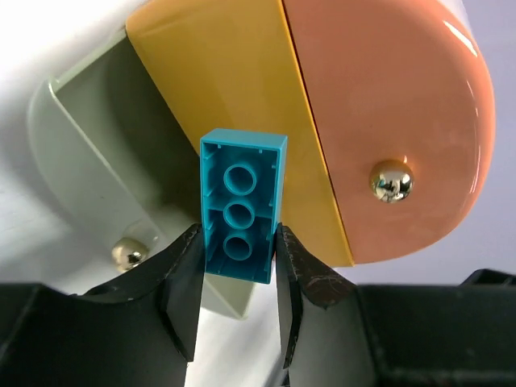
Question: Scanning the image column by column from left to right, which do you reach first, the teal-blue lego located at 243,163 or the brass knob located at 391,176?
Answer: The teal-blue lego.

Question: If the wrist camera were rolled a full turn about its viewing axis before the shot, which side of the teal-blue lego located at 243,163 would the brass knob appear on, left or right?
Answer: Right.

